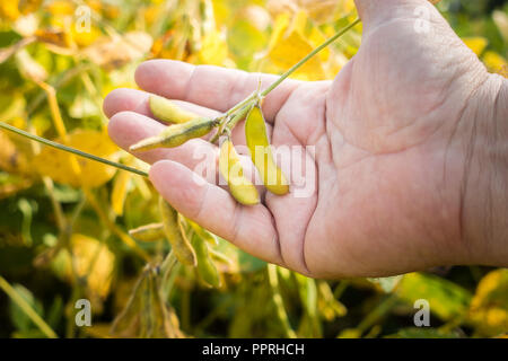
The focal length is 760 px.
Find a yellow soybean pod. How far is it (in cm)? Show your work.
Pixel: (263, 152)
Edges: (250, 112), (278, 194)
Size in the image = √((278 − 250)² + (194 − 112)²) = 87 px
Actual size ≈ 3.7 cm
Depth = focal length × actual size ÷ size in the image = 760 × 3.7 ÷ 87 = 32.3 cm
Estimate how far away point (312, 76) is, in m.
0.387
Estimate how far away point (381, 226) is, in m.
0.306
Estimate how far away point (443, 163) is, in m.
0.304
